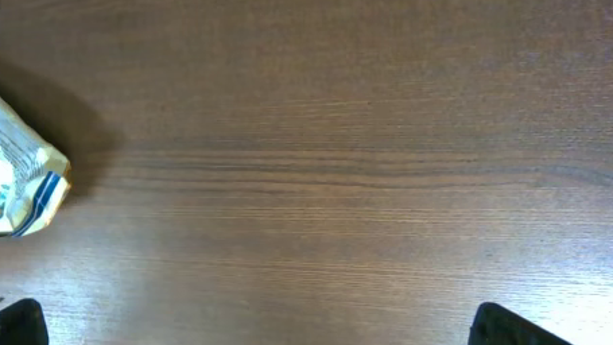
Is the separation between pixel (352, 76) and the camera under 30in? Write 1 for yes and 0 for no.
1
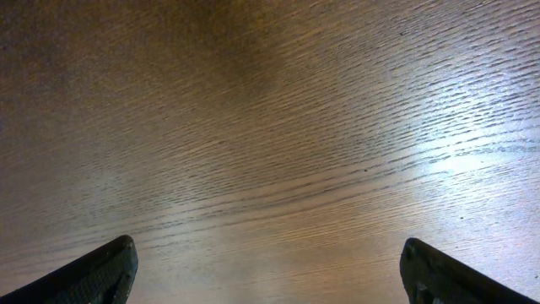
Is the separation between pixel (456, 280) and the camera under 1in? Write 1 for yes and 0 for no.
0
